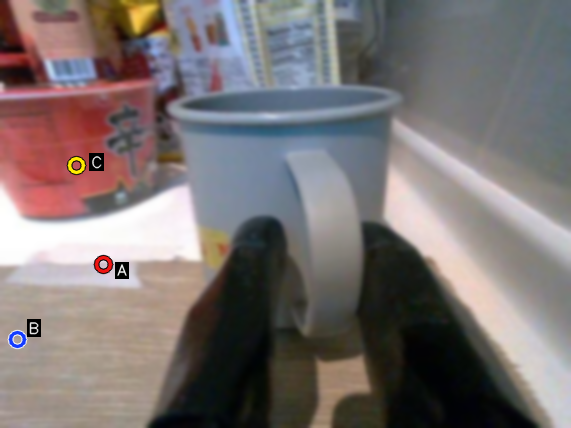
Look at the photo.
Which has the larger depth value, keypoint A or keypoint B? Keypoint A.
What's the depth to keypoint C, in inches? 8.9 inches.
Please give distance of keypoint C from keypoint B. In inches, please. 4.8 inches.
